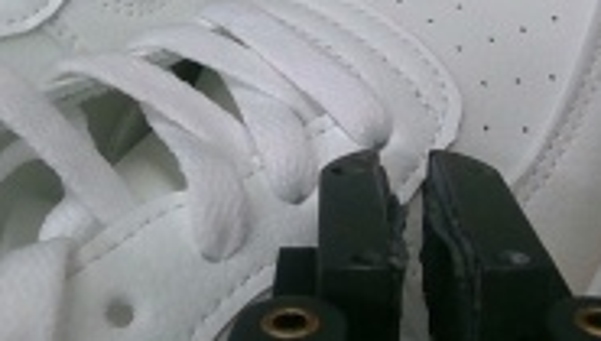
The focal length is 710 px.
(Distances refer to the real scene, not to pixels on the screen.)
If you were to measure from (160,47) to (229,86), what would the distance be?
16 millimetres

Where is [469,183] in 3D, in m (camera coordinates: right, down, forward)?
(0.022, 0.002, 0.091)

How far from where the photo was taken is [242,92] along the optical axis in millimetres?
117

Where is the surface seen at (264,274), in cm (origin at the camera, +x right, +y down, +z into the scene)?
(-0.5, 1.4, 9.7)

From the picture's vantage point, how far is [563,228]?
0.111 m

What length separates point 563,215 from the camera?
0.111 meters

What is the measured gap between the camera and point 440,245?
8.4cm

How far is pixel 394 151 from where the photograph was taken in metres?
0.107

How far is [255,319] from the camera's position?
0.230 feet

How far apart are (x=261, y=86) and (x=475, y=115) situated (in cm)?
3.6

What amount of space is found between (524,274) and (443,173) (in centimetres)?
2.5

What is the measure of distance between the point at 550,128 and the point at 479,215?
0.037 meters

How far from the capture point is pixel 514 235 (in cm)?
7.8

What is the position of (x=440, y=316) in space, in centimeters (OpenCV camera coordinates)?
(1.7, 1.8, 8.4)

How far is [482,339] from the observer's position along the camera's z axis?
0.239 feet

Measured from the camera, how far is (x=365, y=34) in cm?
12.9

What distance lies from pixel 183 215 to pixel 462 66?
5.7 cm

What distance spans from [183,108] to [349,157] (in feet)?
0.091
